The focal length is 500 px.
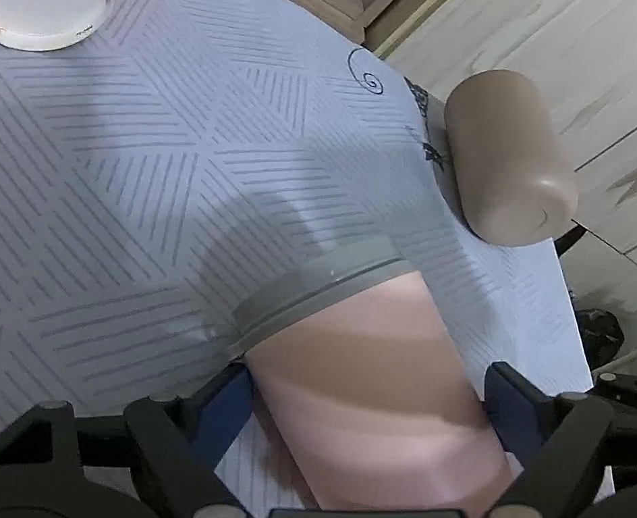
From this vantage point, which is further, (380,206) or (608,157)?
(608,157)

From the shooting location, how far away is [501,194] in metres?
0.276

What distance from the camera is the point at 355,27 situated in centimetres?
58.7

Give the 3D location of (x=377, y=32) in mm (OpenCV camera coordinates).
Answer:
(71, -287, 592)

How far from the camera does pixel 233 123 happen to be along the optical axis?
223mm

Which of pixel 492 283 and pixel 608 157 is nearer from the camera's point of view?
pixel 492 283

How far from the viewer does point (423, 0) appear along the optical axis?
0.529 meters

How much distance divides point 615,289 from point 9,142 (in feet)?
4.276

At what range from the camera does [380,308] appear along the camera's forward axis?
13.2 cm

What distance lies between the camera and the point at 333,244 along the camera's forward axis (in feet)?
0.745

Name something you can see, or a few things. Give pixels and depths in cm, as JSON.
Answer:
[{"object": "pink cup", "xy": [372, 379], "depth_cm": 12.9}]

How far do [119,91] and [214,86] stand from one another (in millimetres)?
52

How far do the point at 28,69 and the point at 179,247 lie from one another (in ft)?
0.316

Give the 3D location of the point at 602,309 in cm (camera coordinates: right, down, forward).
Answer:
(76.9, 14.0, 121.0)

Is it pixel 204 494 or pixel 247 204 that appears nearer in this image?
pixel 204 494

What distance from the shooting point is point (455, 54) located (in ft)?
1.867

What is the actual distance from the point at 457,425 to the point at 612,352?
1252mm

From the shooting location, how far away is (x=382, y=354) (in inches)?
5.14
